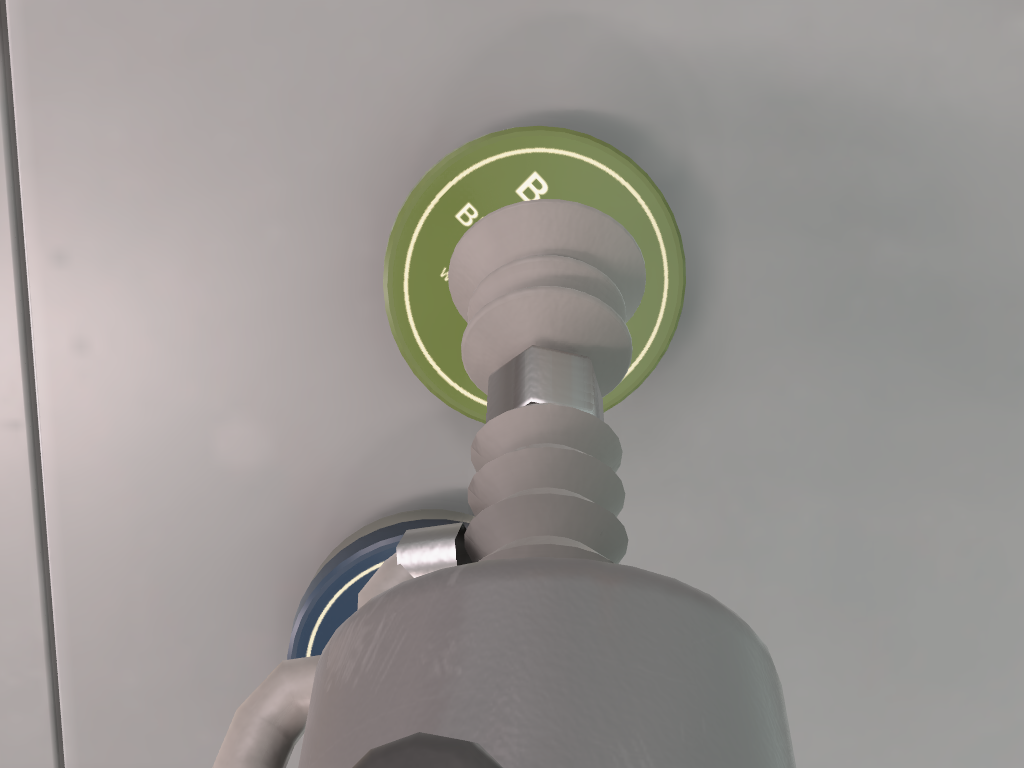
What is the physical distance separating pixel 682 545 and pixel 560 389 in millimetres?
191

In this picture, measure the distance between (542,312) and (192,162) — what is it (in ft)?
0.538

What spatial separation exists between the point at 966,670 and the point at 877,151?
6.45 inches

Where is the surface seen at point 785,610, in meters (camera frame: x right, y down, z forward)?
(0.082, 0.068, 0.293)

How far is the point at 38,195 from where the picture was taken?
240 millimetres

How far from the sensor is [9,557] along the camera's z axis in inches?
10.30

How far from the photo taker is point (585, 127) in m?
0.252

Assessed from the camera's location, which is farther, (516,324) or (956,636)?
(956,636)

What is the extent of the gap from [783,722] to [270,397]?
20.3 cm

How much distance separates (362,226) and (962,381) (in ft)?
0.576

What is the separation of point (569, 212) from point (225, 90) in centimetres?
15.5

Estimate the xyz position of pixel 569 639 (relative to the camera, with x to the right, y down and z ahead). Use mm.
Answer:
(4, 18, 67)

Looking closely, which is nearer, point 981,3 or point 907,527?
point 981,3

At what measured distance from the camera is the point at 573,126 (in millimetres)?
252

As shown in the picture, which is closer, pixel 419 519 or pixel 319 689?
pixel 319 689

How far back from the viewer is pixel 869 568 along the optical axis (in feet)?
0.962

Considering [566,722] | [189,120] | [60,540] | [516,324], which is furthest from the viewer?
[60,540]

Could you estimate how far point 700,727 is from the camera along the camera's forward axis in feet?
0.215

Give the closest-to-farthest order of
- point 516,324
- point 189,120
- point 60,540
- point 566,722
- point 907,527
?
point 566,722, point 516,324, point 189,120, point 60,540, point 907,527

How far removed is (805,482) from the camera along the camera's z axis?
0.284 meters

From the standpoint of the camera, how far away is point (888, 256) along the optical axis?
0.889 feet

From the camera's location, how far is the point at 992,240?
274mm

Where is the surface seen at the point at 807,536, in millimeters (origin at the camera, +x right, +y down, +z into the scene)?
(87, 45, 288)
